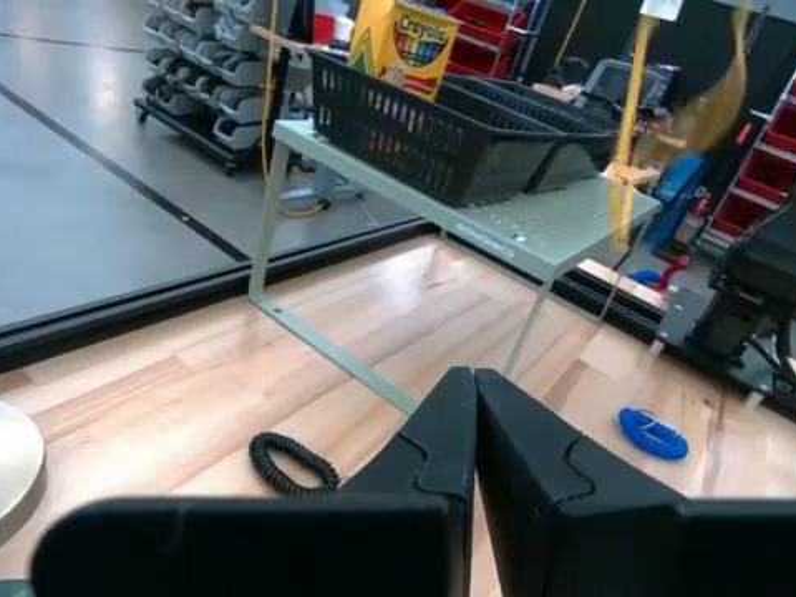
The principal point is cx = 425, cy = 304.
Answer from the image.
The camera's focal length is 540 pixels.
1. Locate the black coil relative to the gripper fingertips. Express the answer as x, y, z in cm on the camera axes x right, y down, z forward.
(-10.4, 6.4, 21.1)
